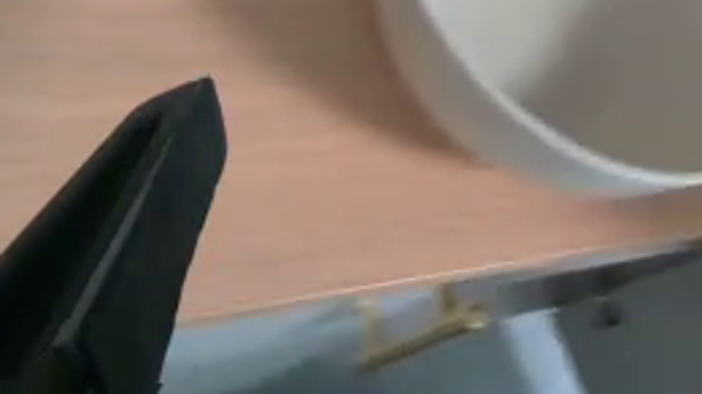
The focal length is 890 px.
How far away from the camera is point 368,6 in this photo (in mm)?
249

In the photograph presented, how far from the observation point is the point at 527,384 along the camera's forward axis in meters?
1.076

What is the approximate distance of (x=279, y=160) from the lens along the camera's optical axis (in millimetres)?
226

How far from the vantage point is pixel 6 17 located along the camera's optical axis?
0.212 m

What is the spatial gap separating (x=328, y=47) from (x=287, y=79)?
0.052ft

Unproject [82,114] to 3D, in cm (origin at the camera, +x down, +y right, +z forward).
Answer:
(-1.9, -6.0, 21.1)

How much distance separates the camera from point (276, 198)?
0.731 ft

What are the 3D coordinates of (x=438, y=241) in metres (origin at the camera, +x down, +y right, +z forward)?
(0.012, 0.024, 0.240)

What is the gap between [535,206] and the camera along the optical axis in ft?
0.840

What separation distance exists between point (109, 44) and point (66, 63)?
0.011 meters

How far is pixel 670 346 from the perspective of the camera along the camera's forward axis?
83.3 centimetres

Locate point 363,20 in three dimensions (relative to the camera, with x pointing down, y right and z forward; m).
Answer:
(-0.050, 0.004, 0.247)

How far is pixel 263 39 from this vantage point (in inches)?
9.19

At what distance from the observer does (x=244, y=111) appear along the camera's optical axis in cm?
22.6
